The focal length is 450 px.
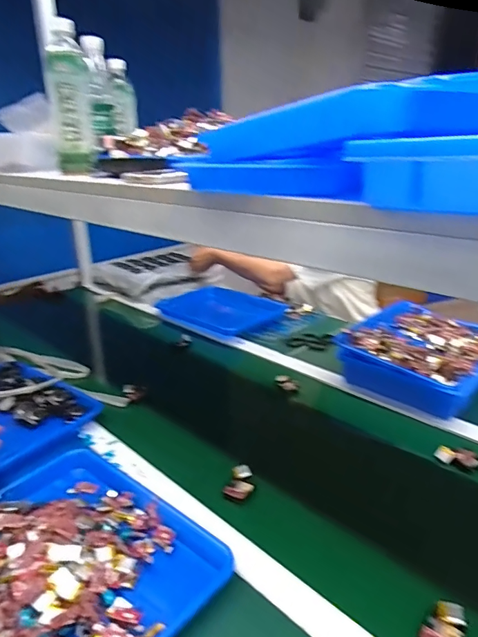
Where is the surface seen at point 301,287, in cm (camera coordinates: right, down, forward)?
(18.3, -9.0, 132.0)

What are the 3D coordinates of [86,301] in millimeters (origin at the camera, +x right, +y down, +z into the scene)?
(-507, -56, 1504)

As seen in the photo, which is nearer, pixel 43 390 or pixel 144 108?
pixel 43 390

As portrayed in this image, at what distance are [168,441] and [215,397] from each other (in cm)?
15.3

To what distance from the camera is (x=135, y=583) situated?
496mm

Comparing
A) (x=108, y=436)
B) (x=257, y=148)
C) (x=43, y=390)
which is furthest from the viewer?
(x=43, y=390)

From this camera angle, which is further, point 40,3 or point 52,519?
point 40,3

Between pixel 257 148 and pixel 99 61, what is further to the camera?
pixel 99 61

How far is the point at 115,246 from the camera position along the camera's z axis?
1.69 m

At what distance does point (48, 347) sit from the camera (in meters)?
1.36

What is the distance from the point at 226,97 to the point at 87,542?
2283 millimetres

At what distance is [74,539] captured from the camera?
0.53 meters

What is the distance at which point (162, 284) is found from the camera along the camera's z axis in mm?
1371

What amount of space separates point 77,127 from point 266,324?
61.2cm

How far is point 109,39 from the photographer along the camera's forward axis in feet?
4.97

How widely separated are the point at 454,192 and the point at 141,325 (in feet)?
4.19

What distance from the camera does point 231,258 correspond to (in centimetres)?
129.9

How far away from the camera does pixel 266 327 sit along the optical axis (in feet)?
3.64

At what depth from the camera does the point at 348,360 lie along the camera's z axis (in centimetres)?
86.6

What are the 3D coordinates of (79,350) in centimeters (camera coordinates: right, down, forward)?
(-53.3, 10.8, 151.2)

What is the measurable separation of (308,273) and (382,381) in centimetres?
52.8

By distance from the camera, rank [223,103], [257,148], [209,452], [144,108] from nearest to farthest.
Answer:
[257,148] → [209,452] → [144,108] → [223,103]

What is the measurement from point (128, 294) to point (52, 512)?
2.886 ft
